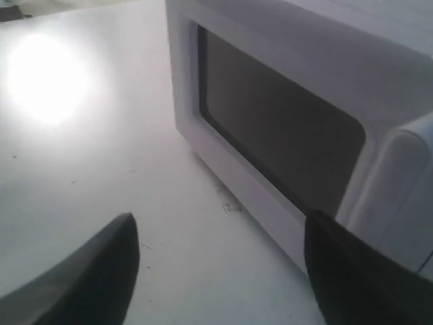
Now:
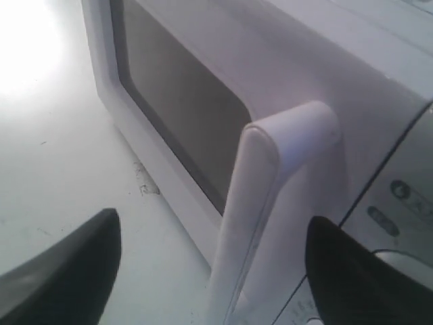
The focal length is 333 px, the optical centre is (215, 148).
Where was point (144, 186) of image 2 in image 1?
[226, 204]
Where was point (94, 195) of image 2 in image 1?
[184, 212]
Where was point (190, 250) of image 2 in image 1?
[276, 262]
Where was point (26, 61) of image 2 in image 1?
[108, 98]
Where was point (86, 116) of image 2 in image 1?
[166, 144]
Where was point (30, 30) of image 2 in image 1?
[106, 72]
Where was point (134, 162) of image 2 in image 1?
[214, 184]
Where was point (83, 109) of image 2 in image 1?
[162, 138]
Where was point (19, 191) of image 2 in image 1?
[120, 208]
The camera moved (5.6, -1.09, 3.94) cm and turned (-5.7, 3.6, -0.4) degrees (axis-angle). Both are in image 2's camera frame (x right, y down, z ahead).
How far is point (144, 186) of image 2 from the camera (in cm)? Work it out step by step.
In image 1: (226, 204)
Lens distortion: small
With the camera's turn undone = (226, 204) rotated by (5.7, -3.6, 0.4) degrees = (205, 170)
Parallax in x = 205 - 144 = 61 px
Pixels from centre = 205 - 215 = -10 px
Depth = (focal length * move right - pixels from centre * move ahead) / parallax = (333 * 5.6 - (-10) * 3.94) / 61 = (1864.8 - (-39.4)) / 61 = 1904.2 / 61 = 31.2 cm
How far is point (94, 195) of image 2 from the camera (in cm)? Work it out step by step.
In image 1: (184, 212)
Lens distortion: small
With the camera's turn undone = (184, 212) rotated by (5.7, -3.6, 0.4) degrees = (163, 178)
Parallax in x = 163 - 94 = 69 px
Pixels from centre = 163 - 215 = -52 px
Depth = (focal length * move right - pixels from centre * move ahead) / parallax = (333 * 5.6 - (-52) * 3.94) / 69 = (1864.8 - (-204.88)) / 69 = 2069.68 / 69 = 30.0 cm
